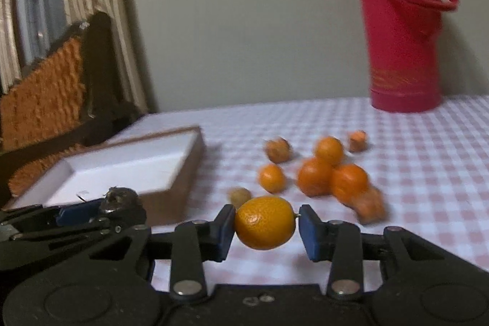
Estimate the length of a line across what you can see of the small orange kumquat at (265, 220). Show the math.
Physical span ≈ 2.8 cm
Endpoints: (265, 196), (265, 250)
Apparent span = 250 − 196 = 54 px
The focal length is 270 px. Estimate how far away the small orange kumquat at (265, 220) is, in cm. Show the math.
Distance = focal length × physical span ÷ apparent span = 270 × 2.8 ÷ 54 = 14.0 cm
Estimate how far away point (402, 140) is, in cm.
35.8
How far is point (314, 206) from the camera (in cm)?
26.3
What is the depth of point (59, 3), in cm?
101.2
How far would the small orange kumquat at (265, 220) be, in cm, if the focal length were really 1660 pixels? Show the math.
Distance = focal length × physical span ÷ apparent span = 1660 × 2.8 ÷ 54 = 86.1 cm
